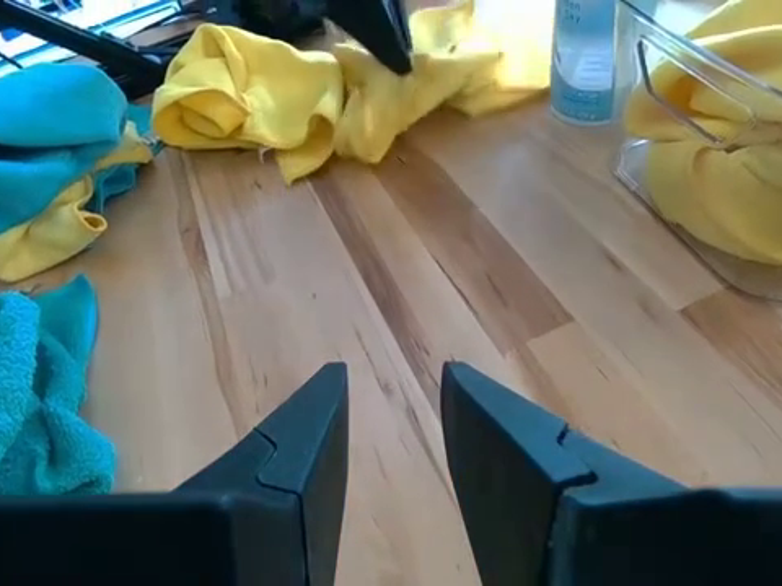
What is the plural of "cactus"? Cacti or cactuses
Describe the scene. A dark two-fingered gripper reaches over a wooden surface with several crumpled cloths around its edges. A clear container with cloth inside sits on the right, near a cylindrical bottle-like object. Black equipment is partly visible at the top left.
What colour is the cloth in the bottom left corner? Teal blue
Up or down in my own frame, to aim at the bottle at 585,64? up
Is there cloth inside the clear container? Yes, there is cloth inside the clear container.
